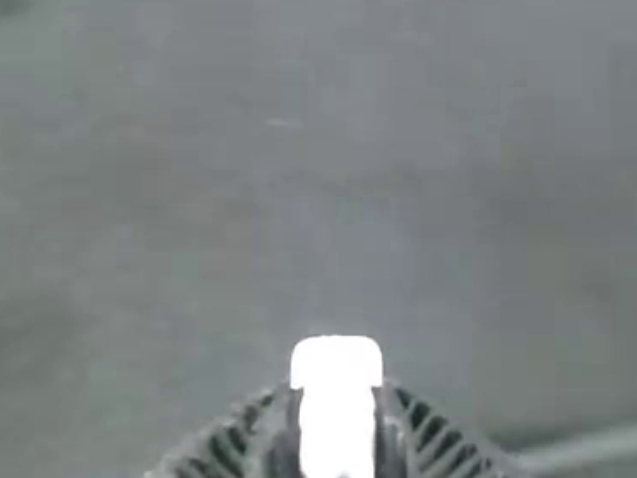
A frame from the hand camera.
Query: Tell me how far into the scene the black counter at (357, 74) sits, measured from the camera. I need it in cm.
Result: ~21.3 centimeters
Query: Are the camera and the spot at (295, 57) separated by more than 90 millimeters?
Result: Yes
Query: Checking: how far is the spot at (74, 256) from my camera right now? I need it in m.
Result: ~0.212 meters
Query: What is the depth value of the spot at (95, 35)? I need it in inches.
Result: ~8.3 inches
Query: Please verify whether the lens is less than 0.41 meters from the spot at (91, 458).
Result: Yes
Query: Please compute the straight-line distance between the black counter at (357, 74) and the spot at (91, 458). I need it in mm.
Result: ~125 millimeters
